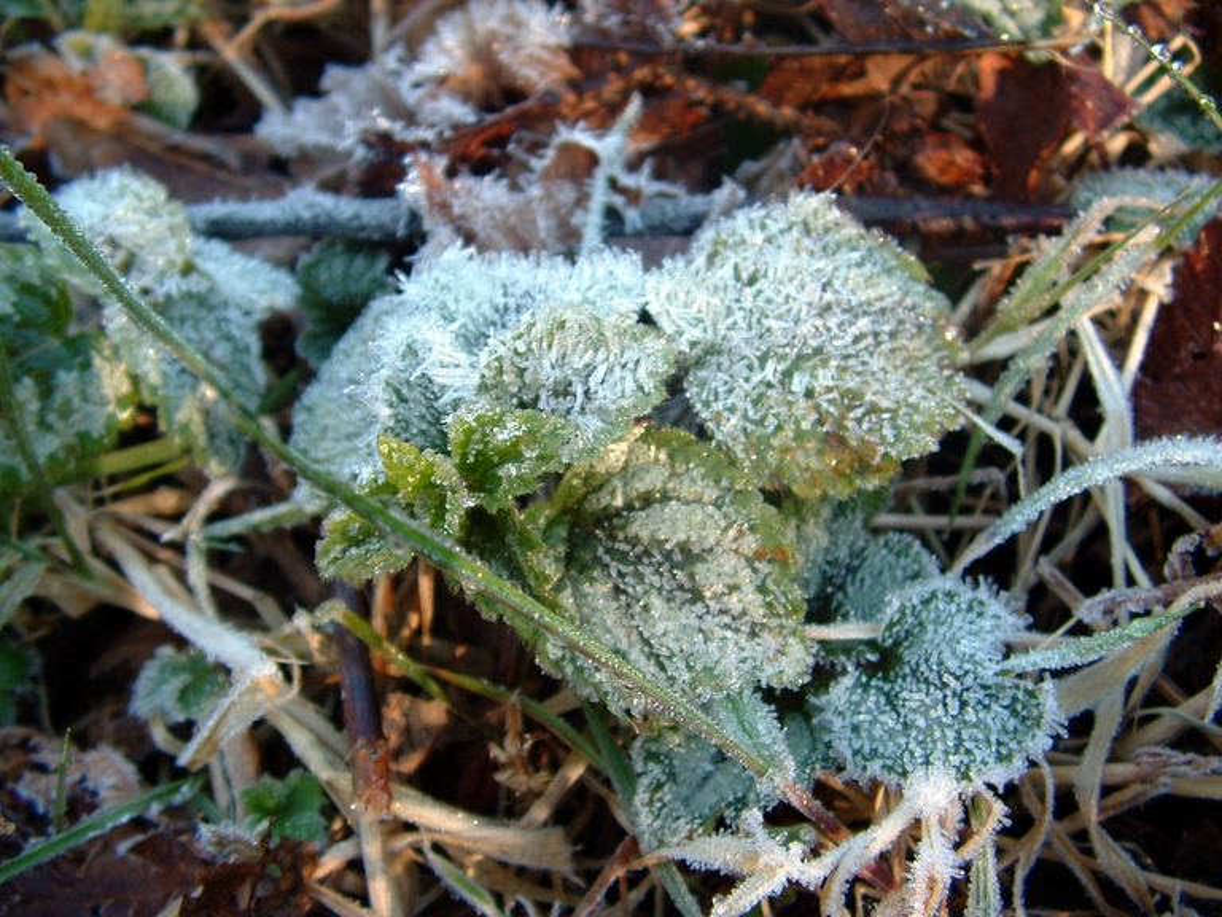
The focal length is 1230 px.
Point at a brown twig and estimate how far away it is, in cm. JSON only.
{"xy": [361, 712], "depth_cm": 14.1}
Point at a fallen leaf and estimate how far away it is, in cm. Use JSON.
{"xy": [1022, 120], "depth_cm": 16.3}
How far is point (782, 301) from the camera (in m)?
0.137
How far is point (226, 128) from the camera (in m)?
0.196
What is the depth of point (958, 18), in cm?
16.0
